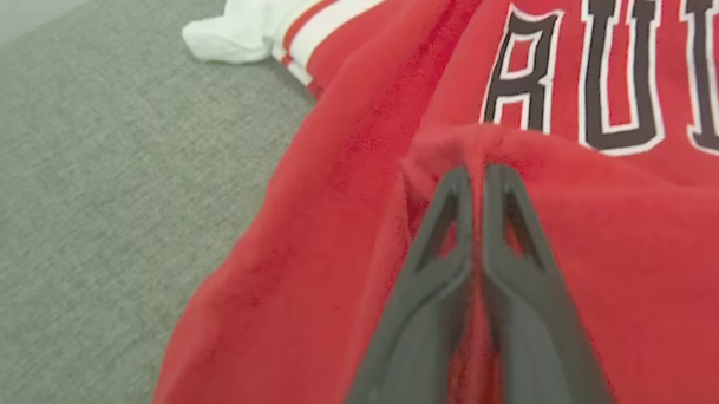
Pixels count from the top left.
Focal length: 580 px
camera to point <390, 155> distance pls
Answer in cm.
16.0 cm
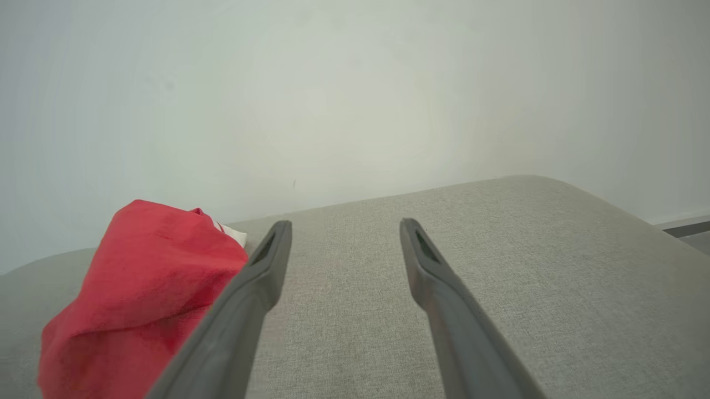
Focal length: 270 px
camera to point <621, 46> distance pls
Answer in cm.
49.8 cm
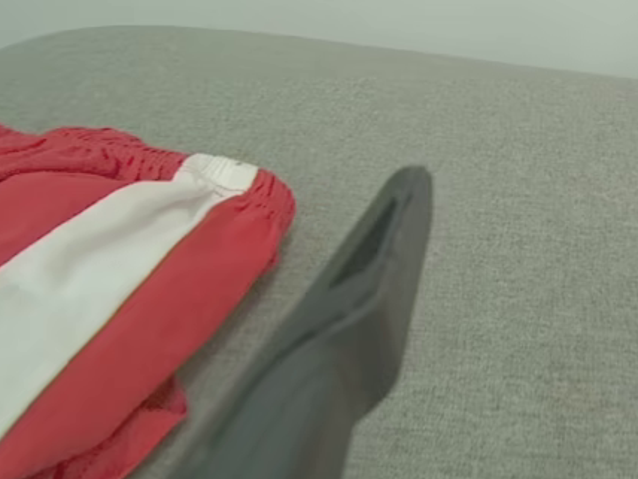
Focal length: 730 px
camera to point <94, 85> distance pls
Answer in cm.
44.9 cm
